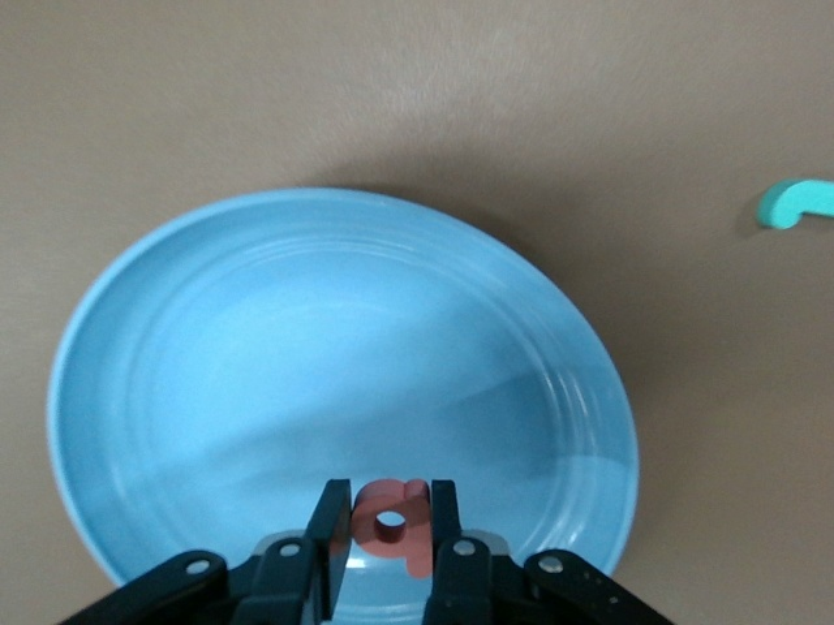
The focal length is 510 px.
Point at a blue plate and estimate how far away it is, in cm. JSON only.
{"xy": [291, 339], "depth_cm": 17.4}
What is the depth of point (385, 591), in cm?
20.4
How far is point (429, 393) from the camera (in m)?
0.177
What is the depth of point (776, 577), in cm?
20.0
